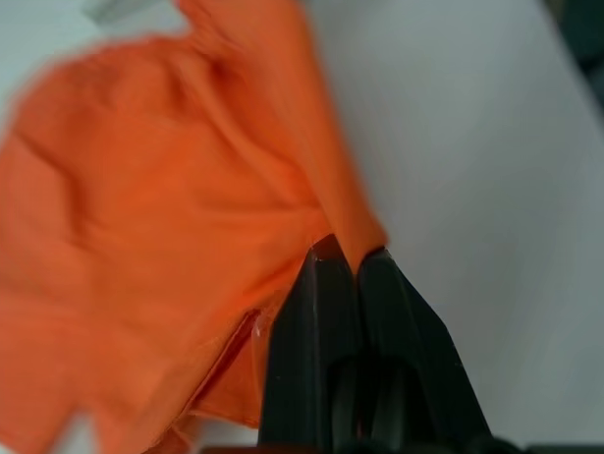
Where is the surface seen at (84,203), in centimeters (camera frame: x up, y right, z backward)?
(1.6, -15.3, -27.4)

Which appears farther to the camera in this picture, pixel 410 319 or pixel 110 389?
pixel 110 389

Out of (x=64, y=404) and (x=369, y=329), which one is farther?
(x=64, y=404)

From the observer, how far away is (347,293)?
0.070m

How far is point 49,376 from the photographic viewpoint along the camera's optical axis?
26.0 cm

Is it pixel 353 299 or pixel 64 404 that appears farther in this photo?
pixel 64 404

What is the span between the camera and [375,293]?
0.070 meters

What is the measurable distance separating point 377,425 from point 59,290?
268 mm

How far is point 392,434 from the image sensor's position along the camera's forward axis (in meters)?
0.064

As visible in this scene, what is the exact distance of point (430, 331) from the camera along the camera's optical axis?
2.59 inches

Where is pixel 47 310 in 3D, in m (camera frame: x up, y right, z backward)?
(-0.057, -0.175, -0.267)

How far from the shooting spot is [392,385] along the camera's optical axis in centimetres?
6.3

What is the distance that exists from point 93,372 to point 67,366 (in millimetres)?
28

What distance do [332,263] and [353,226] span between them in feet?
0.040

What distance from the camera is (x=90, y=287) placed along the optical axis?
0.254m

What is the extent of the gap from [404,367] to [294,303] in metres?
0.022

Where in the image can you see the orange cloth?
[168,217]

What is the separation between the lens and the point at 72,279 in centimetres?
26.2
